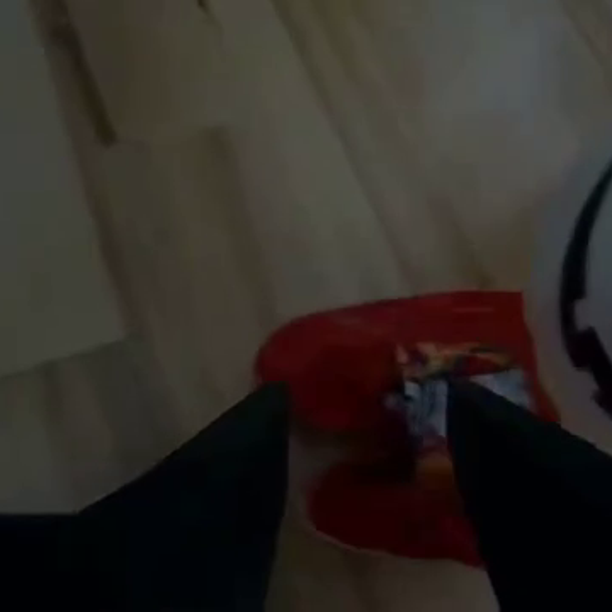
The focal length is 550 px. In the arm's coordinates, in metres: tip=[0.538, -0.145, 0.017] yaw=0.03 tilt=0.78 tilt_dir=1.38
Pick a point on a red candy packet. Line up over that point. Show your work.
Red candy packet: at (410, 417)
Going straight down, the gripper lands at: (364, 411)
Gap right in the picture: about 0.009 m
Gap up in the picture: about -0.001 m
Picture right, in the arm's axes = (cos(yaw), sin(yaw)) = (cos(0.03), sin(0.03)) = (1.000, 0.030)
Picture up, in the arm's axes = (-sin(yaw), cos(yaw)) = (-0.030, 1.000)
Move = gap right * picture right + gap up * picture up = 0.009 * (1.000, 0.030) + (-0.001) * (-0.030, 1.000) = (0.009, -0.001) m
New position = tip + move = (0.538, -0.145) + (0.009, -0.001) = (0.547, -0.146) m
Length of the move = sqrt(0.009^2 + (-0.001)^2) = 0.009 m
Already lined up (within 0.02 m)? 0.009 < 0.02, so yes
